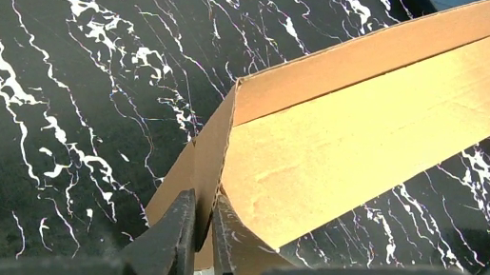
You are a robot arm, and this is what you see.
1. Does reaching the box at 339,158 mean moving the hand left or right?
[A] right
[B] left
A
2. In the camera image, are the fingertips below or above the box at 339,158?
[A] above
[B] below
B
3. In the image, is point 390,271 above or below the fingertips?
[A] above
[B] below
B
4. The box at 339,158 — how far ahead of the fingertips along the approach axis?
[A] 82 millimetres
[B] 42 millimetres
B
